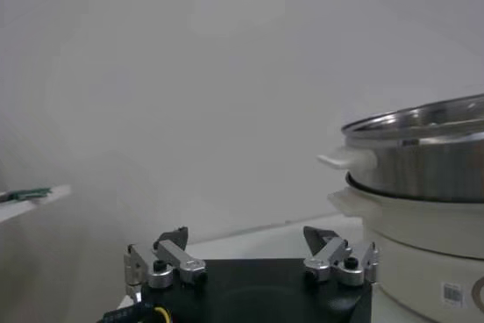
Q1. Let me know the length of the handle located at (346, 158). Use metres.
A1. 0.071

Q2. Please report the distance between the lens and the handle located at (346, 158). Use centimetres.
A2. 32.7

